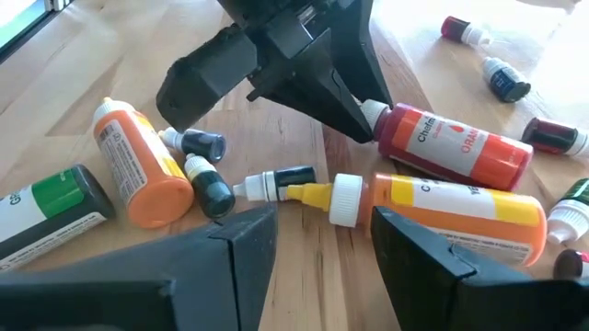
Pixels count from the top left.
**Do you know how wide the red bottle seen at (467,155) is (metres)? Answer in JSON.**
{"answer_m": 0.032}

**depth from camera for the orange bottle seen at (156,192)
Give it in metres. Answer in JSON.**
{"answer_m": 0.154}

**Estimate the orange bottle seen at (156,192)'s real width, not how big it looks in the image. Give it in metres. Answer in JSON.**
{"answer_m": 0.030}

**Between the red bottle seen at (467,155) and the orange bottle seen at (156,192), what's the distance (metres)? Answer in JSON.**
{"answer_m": 0.165}

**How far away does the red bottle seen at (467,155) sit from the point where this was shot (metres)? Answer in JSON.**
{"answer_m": 0.158}

